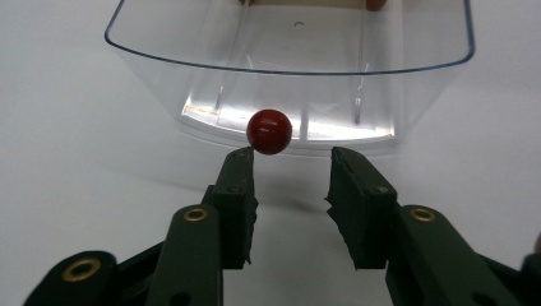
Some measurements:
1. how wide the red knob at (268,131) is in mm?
Edge to edge, the red knob at (268,131) spans 16 mm.
